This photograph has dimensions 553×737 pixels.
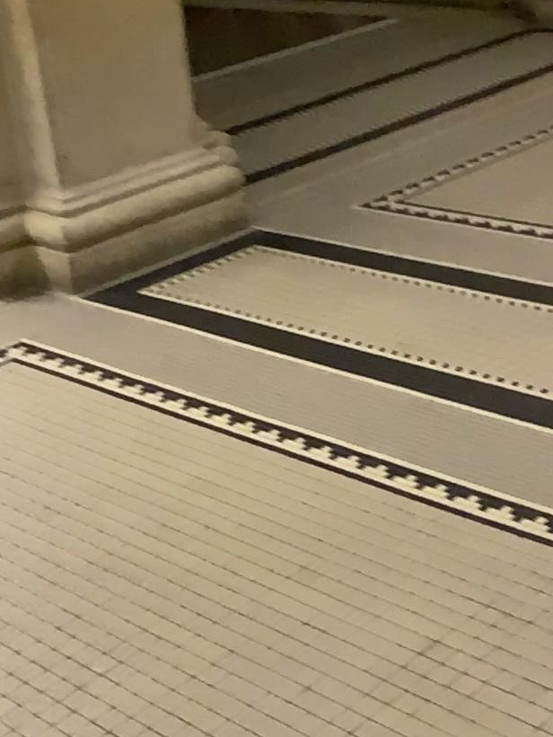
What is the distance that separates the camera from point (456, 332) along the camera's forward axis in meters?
3.56

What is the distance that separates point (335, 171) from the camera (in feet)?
16.0

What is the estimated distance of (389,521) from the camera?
2.70 m

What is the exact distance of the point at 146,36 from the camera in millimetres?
4211

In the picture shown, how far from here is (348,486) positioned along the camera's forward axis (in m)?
2.85

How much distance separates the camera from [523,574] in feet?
8.12

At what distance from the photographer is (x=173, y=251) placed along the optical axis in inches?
170

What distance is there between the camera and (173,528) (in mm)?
2778

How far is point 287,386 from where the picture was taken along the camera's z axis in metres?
3.36
